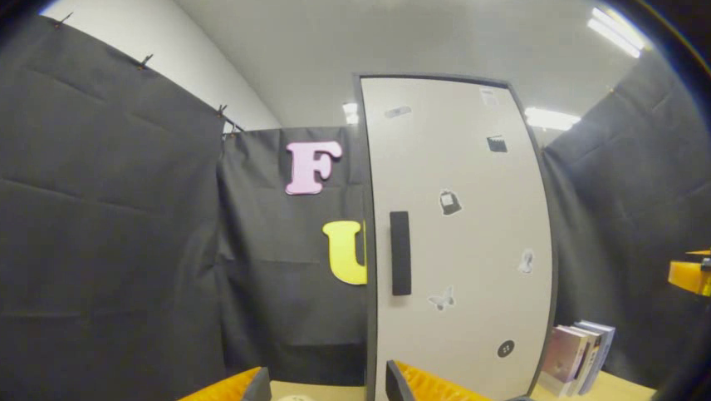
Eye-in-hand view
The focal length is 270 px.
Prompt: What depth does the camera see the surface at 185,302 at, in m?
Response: The surface at 185,302 sits 0.870 meters from the camera.

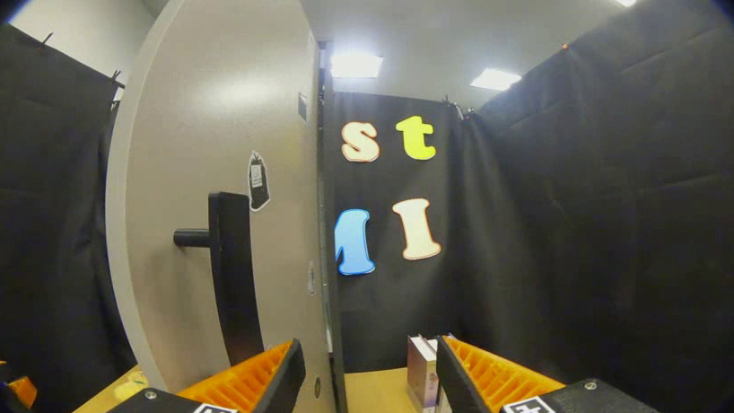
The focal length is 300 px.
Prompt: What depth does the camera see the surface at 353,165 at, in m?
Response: The surface at 353,165 sits 1.178 meters from the camera.

